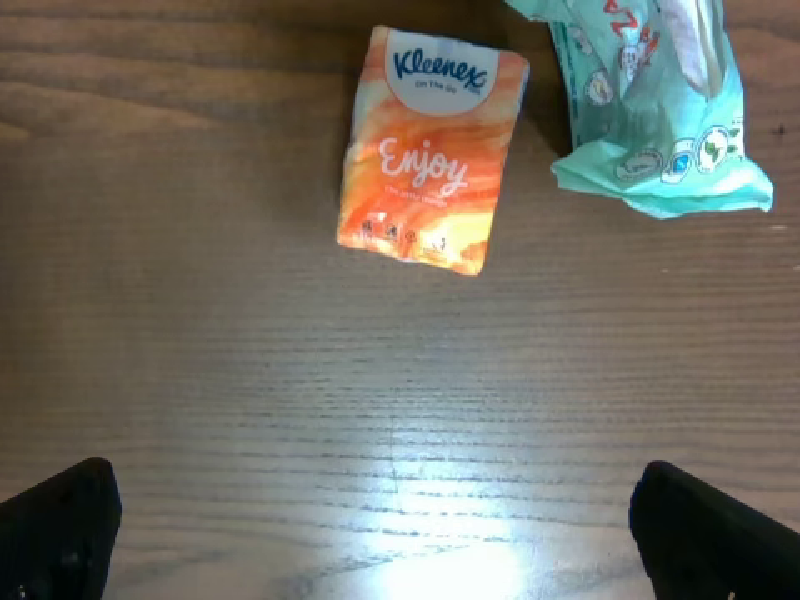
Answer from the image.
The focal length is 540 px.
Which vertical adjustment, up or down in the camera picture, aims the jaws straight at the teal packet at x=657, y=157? up
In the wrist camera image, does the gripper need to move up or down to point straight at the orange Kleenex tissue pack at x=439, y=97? up
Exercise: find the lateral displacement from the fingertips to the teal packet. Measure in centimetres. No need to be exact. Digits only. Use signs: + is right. 8
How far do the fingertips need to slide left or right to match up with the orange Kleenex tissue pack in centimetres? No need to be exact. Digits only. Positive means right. 2
